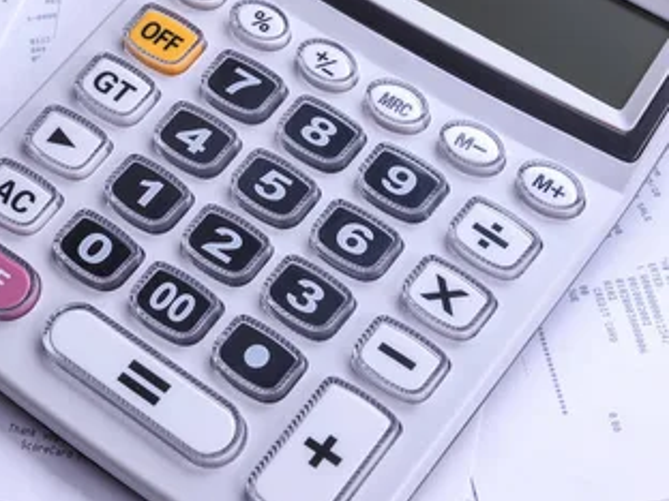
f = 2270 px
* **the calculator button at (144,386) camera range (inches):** 21.2
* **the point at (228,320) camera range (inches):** 21.6
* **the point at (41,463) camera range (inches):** 21.8
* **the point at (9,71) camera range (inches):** 24.5
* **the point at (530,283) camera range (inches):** 21.8
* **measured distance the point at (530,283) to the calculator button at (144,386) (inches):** 3.8
